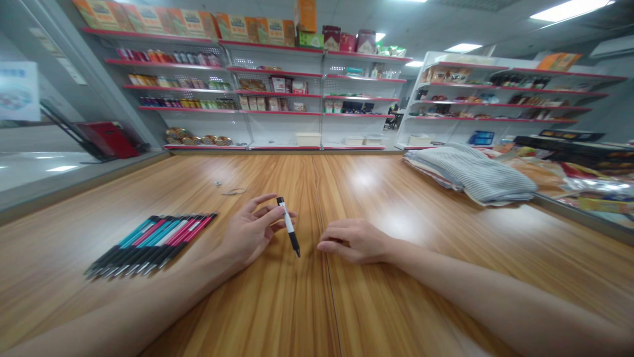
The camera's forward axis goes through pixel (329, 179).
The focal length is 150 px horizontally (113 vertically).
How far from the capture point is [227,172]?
1.730 feet

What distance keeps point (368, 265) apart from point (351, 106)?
2.842 m

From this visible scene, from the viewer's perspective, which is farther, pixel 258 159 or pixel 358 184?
pixel 258 159

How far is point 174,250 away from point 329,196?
325mm

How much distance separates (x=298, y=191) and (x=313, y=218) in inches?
5.21

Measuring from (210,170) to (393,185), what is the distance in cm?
63.8

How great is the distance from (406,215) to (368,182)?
187mm

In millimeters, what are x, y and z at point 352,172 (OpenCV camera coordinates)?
(88, -34, 586)

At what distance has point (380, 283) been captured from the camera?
8.73 inches

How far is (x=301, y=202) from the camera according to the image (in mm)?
391

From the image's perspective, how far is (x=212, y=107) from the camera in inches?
88.38

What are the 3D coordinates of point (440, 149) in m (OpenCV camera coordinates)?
(0.423, -0.149, 0.581)

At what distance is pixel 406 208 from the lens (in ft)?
1.267

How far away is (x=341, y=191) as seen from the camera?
1.490 ft

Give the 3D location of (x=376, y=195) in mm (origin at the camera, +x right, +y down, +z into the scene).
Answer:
(136, 61, 440)

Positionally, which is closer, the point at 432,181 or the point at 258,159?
the point at 432,181

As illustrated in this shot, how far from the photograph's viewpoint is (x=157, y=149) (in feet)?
8.548

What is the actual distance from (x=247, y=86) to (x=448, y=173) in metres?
2.849

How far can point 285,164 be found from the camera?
2.028ft

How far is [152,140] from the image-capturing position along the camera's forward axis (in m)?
2.567
